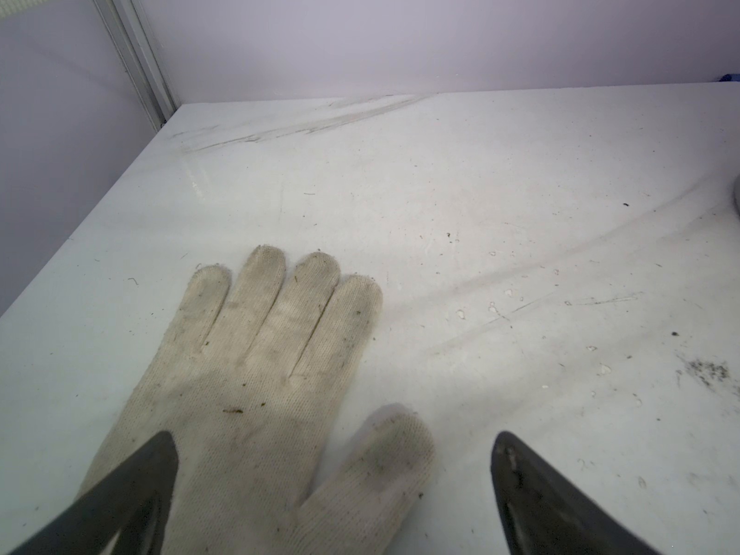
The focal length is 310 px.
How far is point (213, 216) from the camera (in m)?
0.254
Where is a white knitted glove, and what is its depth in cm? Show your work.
Pixel: (244, 382)
Endpoints: (155, 355), (416, 497)
Apparent size = sqrt((416 - 155)^2 + (497 - 355)^2) = 297 px
Real size ≈ 14.5 cm
Distance = focal length * real size / apparent size = 310 * 14.5 / 297 = 15.1 cm
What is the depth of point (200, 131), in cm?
35.0
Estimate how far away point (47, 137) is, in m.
0.267
